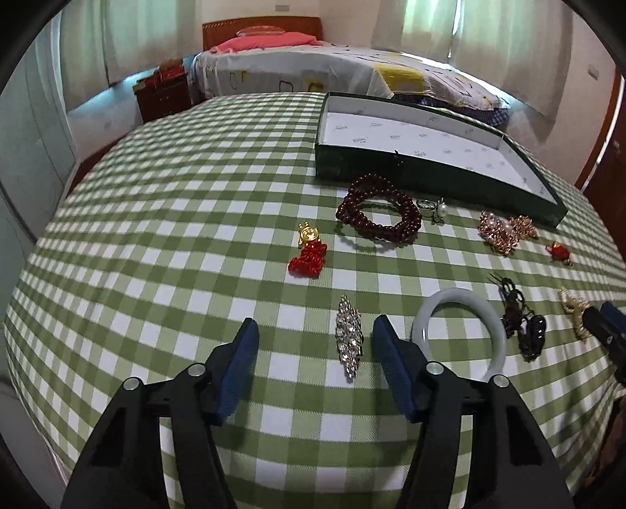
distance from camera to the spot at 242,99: 383 millimeters.
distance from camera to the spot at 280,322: 129 millimeters.
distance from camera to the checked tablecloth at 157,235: 164 millimeters.
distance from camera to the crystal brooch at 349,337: 123 millimeters.
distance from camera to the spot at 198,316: 127 millimeters.
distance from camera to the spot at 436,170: 180 millimeters.
